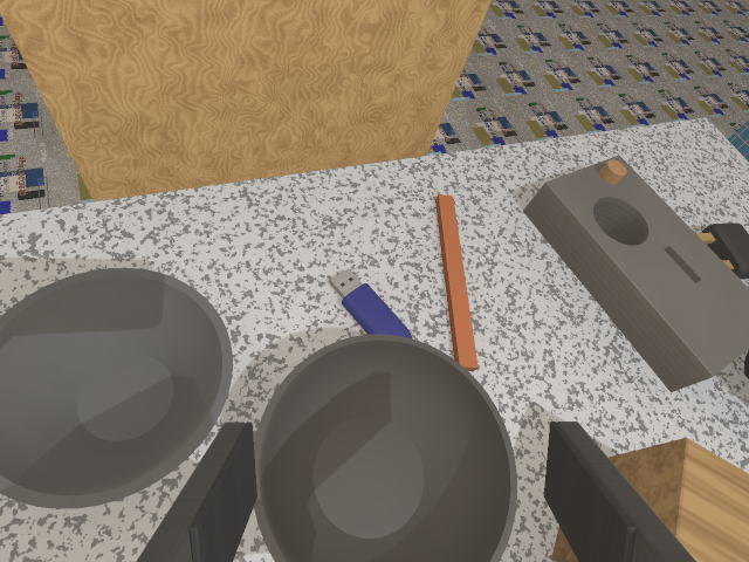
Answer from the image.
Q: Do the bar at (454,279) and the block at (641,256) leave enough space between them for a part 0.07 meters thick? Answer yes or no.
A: no
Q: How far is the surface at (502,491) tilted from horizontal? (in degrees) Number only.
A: 85
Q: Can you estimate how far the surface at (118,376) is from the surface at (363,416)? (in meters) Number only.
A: 0.10
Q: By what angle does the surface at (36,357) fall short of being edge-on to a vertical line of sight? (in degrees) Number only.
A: 37
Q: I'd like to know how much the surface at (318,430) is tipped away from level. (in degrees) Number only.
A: 38
